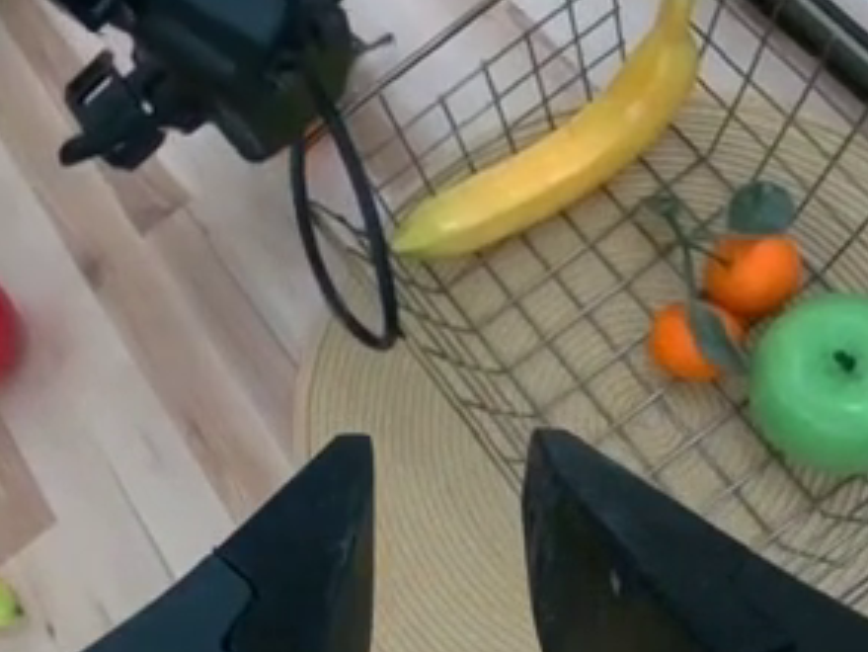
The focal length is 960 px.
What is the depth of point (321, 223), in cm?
56.2
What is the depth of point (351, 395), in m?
0.53
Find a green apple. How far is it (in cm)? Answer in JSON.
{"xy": [845, 389], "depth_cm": 40.1}
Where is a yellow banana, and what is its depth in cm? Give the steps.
Location: (567, 146)
Edge pixels: (443, 256), (694, 38)
Size in the image = √((694 - 443)² + (256 - 38)²) = 332 px
Physical size ≈ 16.7 cm
Distance = focal length × physical size / size in the image = 960 × 16.7 / 332 = 48.3 cm
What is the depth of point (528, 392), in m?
0.51
